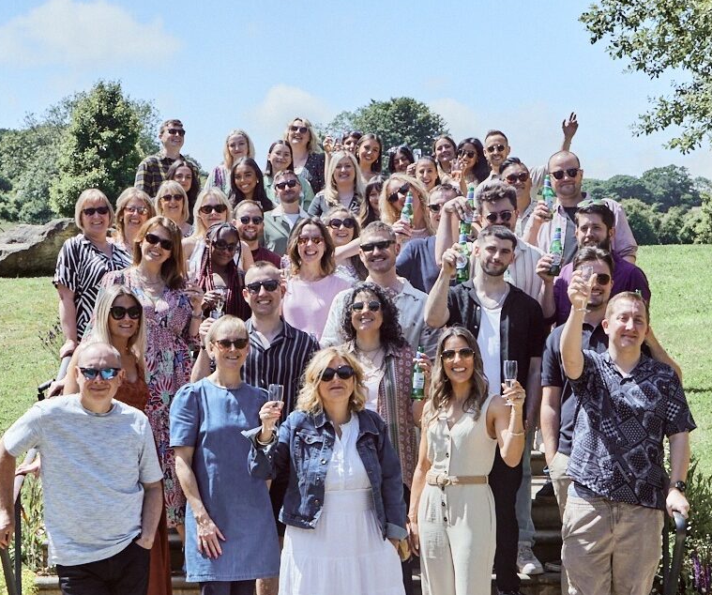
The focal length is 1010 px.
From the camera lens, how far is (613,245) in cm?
788

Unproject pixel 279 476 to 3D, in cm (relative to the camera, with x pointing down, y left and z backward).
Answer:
(106, 46, -597)

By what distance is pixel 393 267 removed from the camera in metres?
7.22

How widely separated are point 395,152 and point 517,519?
5750 mm

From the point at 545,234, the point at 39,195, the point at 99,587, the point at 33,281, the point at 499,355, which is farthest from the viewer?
the point at 39,195

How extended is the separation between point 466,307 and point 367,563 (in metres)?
2.03

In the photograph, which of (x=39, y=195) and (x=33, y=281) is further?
(x=39, y=195)

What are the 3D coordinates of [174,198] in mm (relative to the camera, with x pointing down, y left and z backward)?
(-889, 1635, -9051)

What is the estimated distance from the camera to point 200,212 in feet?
28.4

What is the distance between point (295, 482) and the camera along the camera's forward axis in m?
5.75

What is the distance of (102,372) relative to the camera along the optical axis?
547 centimetres

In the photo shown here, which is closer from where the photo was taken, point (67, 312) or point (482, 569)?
point (482, 569)

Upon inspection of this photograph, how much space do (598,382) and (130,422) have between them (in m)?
2.76

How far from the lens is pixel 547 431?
640 centimetres

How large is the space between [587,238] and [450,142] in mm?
4416

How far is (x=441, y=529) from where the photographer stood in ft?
20.0

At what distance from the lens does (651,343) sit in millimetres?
6402

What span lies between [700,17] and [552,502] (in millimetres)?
14981

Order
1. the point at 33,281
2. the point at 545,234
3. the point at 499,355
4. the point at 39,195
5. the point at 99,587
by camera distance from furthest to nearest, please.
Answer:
the point at 39,195 → the point at 33,281 → the point at 545,234 → the point at 499,355 → the point at 99,587

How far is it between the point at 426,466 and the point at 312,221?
219cm

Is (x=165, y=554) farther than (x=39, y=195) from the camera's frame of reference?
No

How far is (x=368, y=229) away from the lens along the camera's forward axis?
7250 mm

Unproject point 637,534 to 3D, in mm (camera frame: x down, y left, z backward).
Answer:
(1397, -1659, -5934)
